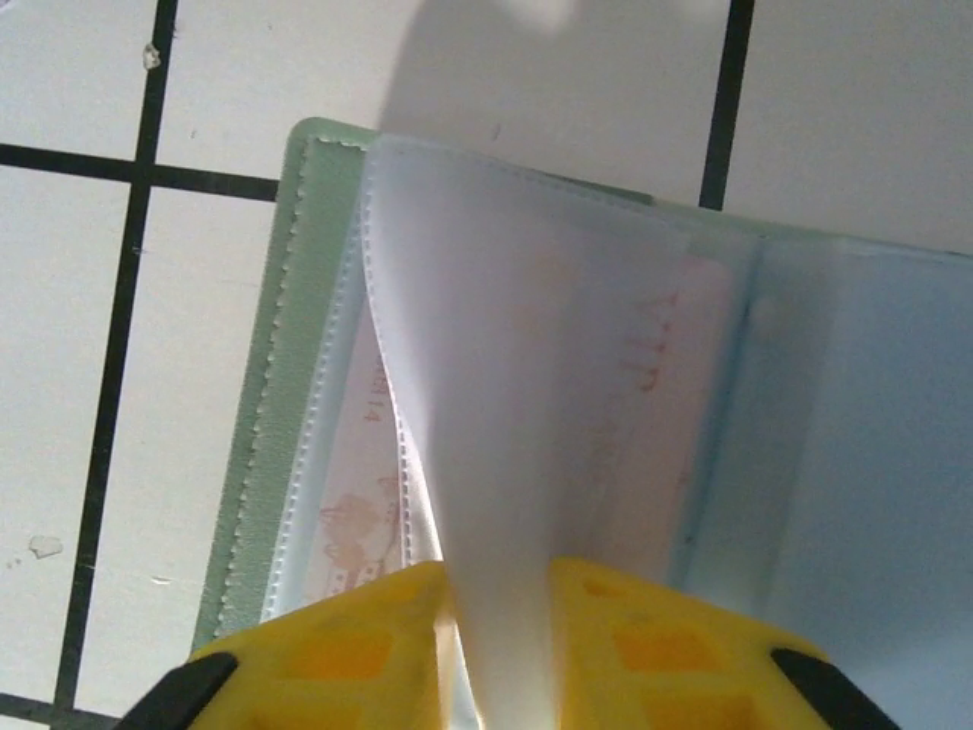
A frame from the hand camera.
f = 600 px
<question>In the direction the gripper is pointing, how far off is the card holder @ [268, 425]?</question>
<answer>Still 0.9in.</answer>
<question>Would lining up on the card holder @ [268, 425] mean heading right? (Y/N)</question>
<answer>N</answer>
